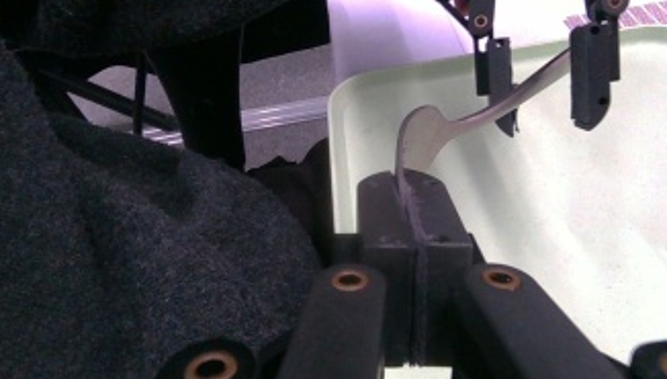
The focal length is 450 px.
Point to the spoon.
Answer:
(426, 134)

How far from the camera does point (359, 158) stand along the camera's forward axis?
0.291m

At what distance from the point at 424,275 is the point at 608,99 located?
14.5 cm

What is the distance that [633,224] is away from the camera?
221 mm

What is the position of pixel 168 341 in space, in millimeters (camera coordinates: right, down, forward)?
(-73, 67, 200)

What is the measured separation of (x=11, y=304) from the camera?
177 millimetres

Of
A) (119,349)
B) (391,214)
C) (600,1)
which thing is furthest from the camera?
(119,349)

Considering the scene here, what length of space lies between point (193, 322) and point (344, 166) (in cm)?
13.1

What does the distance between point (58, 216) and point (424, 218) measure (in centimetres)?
18.0

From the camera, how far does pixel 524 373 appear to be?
0.174 feet

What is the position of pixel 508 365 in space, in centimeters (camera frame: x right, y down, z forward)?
(2.3, 2.3, 5.6)

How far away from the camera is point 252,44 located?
1.329m

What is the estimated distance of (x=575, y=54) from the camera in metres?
0.179

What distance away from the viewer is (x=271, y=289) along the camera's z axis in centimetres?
25.6

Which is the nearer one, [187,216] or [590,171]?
[590,171]

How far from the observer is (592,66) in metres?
0.174

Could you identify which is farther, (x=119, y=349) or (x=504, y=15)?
(x=504, y=15)

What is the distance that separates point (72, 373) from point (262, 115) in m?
1.368
